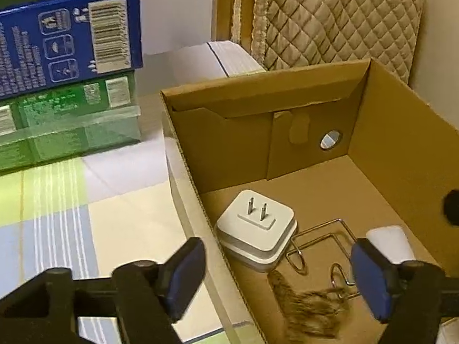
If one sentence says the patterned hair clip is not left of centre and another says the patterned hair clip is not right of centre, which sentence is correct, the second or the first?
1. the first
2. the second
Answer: 1.
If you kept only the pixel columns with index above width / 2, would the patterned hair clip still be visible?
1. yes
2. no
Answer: 1.
